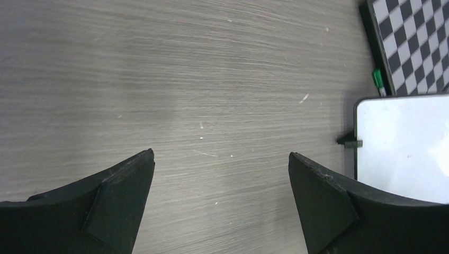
how far forward along the gripper's pointing direction is the whiteboard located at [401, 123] relative to the finger tips
[inches]
6.8
How long is a straight line from the fingertips to the green-ended marker? [inches]
17.7
gripper has to go left to reach the whiteboard?
No
